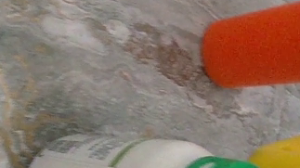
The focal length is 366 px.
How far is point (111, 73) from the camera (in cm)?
21.3
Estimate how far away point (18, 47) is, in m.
0.176
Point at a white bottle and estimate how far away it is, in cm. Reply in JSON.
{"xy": [147, 161], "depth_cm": 11.9}
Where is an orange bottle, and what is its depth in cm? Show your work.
Pixel: (291, 38)
Opposite edges: (289, 4), (297, 82)
Apparent size = √((297 − 289)² + (82 − 4)²) = 78 px
Actual size ≈ 4.9 cm
Distance from the camera = focal length × actual size ÷ apparent size = 366 × 4.9 ÷ 78 = 23.0 cm
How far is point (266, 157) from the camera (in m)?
0.132
